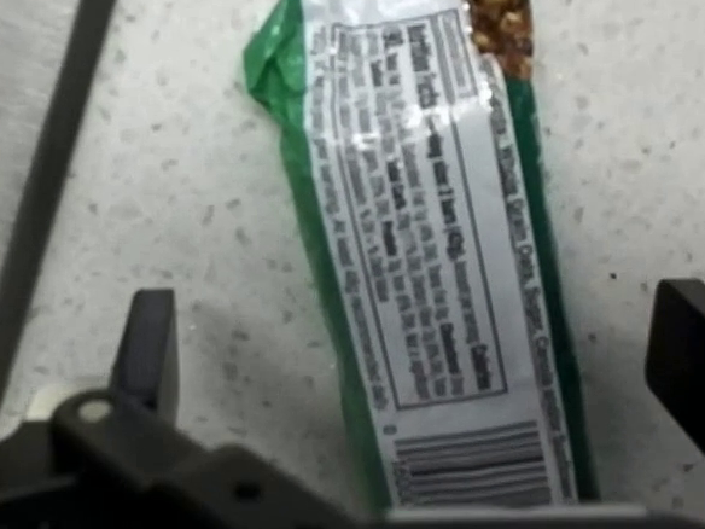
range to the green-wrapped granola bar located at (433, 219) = 145 mm
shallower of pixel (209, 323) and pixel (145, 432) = pixel (145, 432)
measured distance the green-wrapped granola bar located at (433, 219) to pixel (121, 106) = 63 mm
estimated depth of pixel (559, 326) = 155 mm
